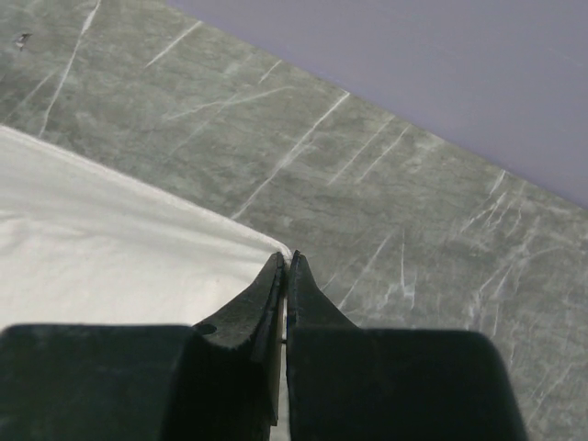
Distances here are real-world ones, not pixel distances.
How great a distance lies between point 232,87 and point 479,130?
227mm

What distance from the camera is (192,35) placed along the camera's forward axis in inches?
12.78

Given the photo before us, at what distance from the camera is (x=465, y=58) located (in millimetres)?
344

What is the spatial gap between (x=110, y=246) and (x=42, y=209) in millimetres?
60

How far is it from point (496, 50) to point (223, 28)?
260mm

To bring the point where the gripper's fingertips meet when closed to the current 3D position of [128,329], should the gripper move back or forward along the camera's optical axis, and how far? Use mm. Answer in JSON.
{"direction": "back", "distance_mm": 115}

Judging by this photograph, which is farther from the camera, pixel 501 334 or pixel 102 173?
pixel 501 334

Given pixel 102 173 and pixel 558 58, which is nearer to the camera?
pixel 102 173

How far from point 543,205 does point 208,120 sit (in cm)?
31.4

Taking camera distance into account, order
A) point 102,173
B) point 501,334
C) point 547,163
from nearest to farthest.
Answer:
point 102,173 → point 501,334 → point 547,163

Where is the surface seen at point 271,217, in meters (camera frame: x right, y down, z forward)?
(-0.025, -0.001, 0.307)

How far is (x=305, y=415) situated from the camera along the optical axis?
29mm

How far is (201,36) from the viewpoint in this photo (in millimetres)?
325

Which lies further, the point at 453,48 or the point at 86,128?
the point at 453,48

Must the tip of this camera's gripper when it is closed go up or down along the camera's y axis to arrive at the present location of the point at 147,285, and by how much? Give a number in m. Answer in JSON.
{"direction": "down", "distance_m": 0.032}

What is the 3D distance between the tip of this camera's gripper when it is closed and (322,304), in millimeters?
57

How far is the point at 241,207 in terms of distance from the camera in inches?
12.03

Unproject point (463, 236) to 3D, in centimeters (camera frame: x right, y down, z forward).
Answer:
(14.4, 1.6, 32.0)

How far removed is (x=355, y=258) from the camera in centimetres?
30.8

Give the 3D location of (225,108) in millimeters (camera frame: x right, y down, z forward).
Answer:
(-66, -96, 317)

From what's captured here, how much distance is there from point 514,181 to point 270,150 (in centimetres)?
22.6

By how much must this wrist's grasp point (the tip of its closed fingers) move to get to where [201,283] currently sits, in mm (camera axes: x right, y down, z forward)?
(-71, 31, 127)

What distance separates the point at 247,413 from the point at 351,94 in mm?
311

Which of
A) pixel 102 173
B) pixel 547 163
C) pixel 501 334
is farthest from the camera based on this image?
pixel 547 163

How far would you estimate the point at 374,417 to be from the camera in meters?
0.03

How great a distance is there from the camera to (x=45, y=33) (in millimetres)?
313

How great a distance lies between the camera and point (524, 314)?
0.31 m
